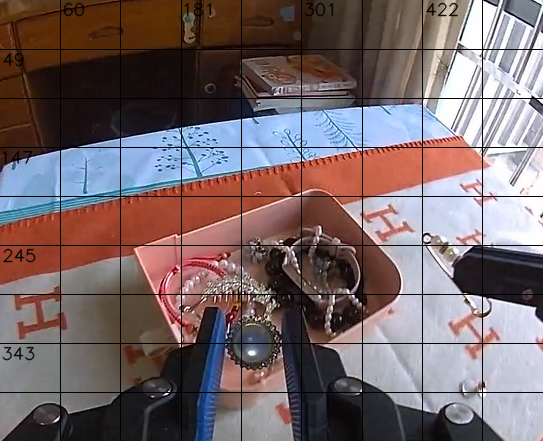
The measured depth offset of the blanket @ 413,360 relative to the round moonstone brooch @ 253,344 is 14.7 cm.
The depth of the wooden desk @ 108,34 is 79.3 cm.
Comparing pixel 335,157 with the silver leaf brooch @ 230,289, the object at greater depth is pixel 335,157.
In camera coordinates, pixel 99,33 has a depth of 78.2 cm.
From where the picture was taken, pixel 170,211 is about 35.0 cm away.
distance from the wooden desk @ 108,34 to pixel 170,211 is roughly 72.3 cm
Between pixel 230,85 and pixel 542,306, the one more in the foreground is pixel 542,306.
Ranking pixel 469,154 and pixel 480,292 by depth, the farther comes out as pixel 469,154.
